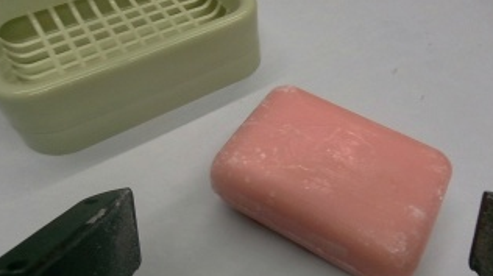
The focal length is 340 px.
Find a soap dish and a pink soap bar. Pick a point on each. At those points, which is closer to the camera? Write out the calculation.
Soap dish: pixel (60, 42), depth ≈ 16.3 cm
Pink soap bar: pixel (334, 180), depth ≈ 11.3 cm
Depths: 11.3 < 16.3
Closer to the camera: pink soap bar
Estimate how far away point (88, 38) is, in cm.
16.7
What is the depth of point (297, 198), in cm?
11.0
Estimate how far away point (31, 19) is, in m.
0.168
